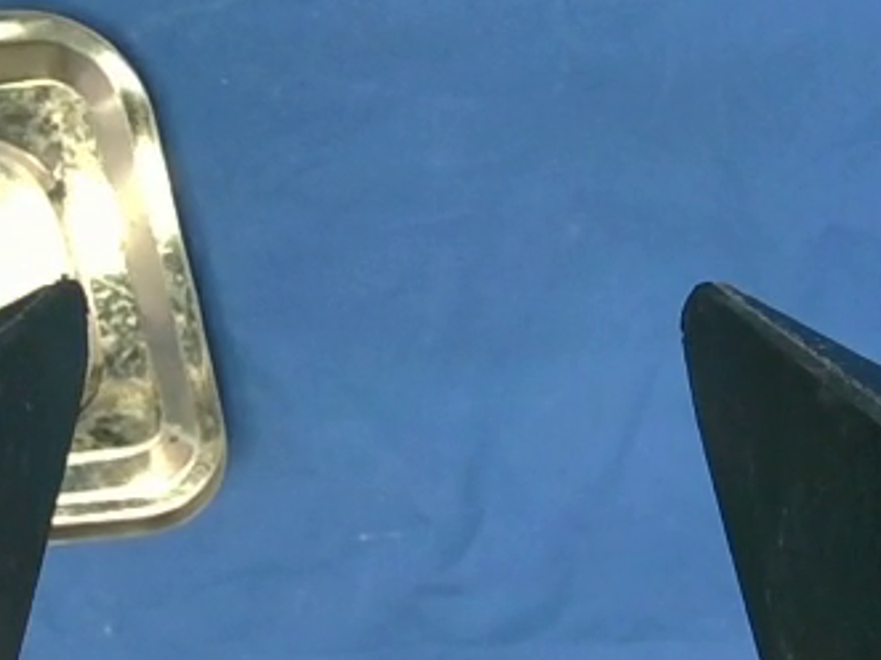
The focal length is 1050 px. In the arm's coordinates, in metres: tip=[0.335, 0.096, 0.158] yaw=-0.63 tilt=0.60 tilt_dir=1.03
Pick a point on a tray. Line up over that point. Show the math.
Tray: at (155, 302)
Where the gripper would land: (423, 107)
Gap right in the picture ~ -0.078 m
Gap up in the picture ~ -0.059 m
Picture right, in the arm's axes = (cos(yaw), sin(yaw)) = (cos(-0.63), sin(-0.63)) = (0.808, -0.589)
Picture up, in the arm's axes = (-sin(yaw), cos(yaw)) = (0.589, 0.808)
Move = gap right * picture right + gap up * picture up = -0.078 * (0.808, -0.589) + (-0.059) * (0.589, 0.808) = (-0.098, -0.002) m
New position = tip + move = (0.335, 0.096) + (-0.098, -0.002) = (0.237, 0.094) m
Distance to move = sqrt((-0.098)**2 + (-0.002)**2) = 0.098 m
Lined up before the move (within 0.02 m)? 0.098 >= 0.02, so no
